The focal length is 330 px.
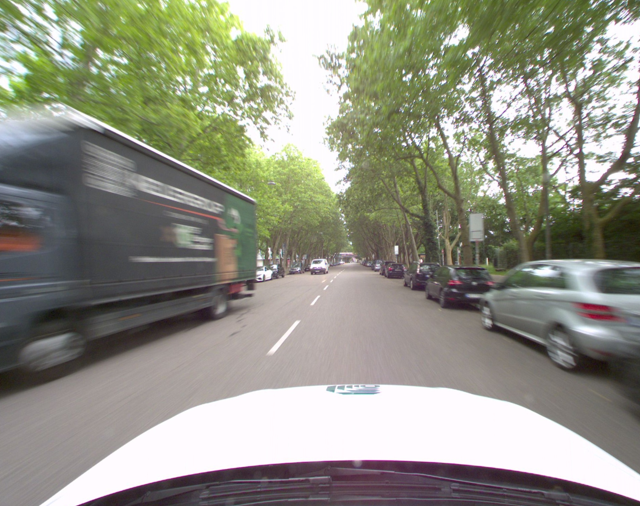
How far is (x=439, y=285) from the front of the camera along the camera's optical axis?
11211mm

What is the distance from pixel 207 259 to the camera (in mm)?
8777

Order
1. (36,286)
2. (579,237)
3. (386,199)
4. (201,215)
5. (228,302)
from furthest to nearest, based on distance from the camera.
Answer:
(386,199) > (579,237) > (228,302) > (201,215) > (36,286)

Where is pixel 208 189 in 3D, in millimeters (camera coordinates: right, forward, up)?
(-2900, 9086, 1640)

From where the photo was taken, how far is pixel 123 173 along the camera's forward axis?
6.01 meters

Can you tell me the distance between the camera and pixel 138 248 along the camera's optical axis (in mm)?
6302

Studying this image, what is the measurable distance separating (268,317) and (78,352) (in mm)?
4577

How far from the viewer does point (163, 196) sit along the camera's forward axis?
23.5 feet

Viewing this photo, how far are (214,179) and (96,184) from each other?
387 centimetres

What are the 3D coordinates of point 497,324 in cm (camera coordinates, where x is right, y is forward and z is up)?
(383, 675, -151)

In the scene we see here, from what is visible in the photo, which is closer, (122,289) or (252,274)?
(122,289)

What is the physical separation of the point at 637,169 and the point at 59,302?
2912cm

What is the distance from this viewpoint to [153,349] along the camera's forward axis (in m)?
6.21

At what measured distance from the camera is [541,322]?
4939mm

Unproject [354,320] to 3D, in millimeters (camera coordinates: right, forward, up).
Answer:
(925, 8395, -1717)

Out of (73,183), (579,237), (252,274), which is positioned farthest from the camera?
(579,237)

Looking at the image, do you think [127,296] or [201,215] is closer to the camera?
[127,296]

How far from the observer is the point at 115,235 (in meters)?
5.78

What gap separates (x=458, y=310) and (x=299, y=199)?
36.0 meters

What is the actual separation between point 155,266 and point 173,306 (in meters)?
1.13

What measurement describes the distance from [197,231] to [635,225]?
26.3m

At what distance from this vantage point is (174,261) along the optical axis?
7.42 metres

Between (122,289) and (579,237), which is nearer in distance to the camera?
(122,289)
